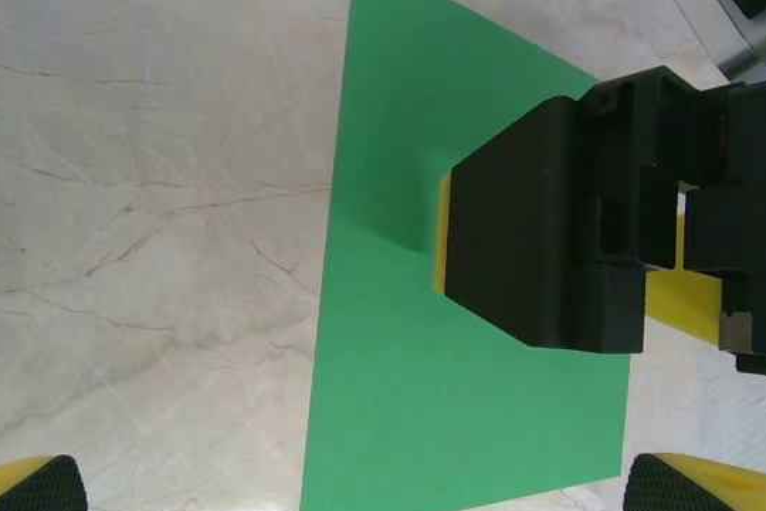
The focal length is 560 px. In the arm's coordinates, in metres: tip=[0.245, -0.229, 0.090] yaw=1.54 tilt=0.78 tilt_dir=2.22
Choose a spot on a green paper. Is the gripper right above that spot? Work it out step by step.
Green paper: pixel (439, 416)
Where the gripper would land: (187, 403)
Offset right in the image ~ 0.095 m
Offset up in the image ~ -0.018 m
Image right, in the arm's axes = (cos(yaw), sin(yaw)) = (cos(1.54), sin(1.54)) = (0.031, 1.000)
Image up, in the arm's axes = (-sin(yaw), cos(yaw)) = (-1.000, 0.031)
Move = offset right * image right + offset up * image up = 0.095 * (0.031, 1.000) + (-0.018) * (-1.000, 0.031) = (0.021, 0.094) m
New position = tip + move = (0.245, -0.229) + (0.021, 0.094) = (0.266, -0.135) m
Distance to move = sqrt(0.021**2 + 0.094**2) = 0.096 m
Lined up (within 0.02 m)? 0.096 >= 0.02, so no
